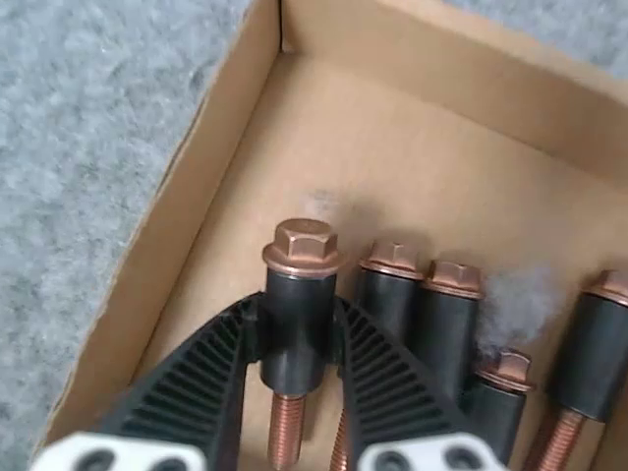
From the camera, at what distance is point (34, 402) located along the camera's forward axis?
14.4 cm

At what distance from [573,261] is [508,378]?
0.05 m

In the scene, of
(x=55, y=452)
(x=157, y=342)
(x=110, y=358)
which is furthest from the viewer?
(x=157, y=342)

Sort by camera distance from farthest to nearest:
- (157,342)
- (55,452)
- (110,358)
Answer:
(157,342)
(110,358)
(55,452)

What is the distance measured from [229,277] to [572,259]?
4.53 inches

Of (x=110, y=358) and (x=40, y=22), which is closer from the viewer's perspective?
(x=110, y=358)

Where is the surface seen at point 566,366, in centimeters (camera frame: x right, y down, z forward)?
(7.7, 4.0, 13.4)

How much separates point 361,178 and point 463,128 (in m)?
0.04

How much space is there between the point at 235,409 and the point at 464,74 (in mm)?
106

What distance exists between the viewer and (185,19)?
16.0 centimetres

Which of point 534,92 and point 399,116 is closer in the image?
point 534,92

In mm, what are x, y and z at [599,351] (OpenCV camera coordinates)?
(85, 34, 130)

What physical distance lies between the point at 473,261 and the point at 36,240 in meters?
0.15

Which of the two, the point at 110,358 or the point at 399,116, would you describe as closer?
the point at 110,358

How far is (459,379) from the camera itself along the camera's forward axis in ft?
0.42

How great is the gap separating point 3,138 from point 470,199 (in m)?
0.16

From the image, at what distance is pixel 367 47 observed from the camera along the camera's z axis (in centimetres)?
13.1

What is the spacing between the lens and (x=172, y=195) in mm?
114

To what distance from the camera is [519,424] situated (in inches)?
5.15

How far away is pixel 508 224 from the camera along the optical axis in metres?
0.15

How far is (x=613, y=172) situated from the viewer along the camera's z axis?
143 millimetres

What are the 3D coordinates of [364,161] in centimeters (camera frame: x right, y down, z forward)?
(1.7, -2.5, 15.0)

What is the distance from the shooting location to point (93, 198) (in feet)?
0.50
